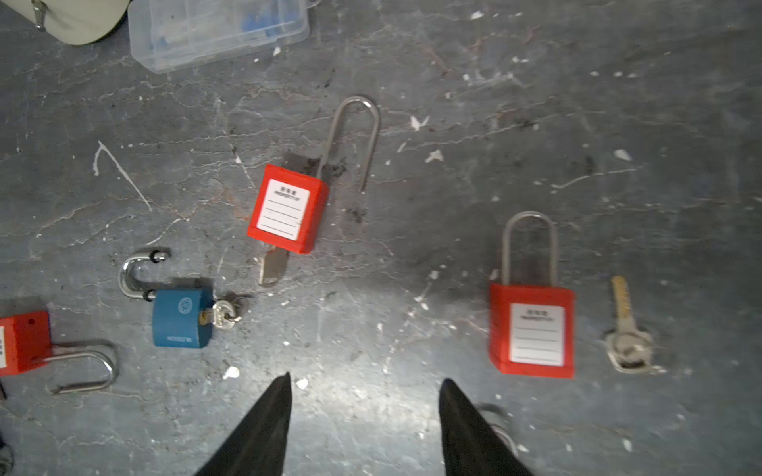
To avoid crossing, the arm entering from the image's right edge should take which object, the blue padlock at (186, 309) or the thin metal key at (628, 342)? Answer: the thin metal key
In the image, which direction should the red padlock at (533, 311) be nudged to increase its distance from the blue padlock at (186, 309), left or right? Answer: right
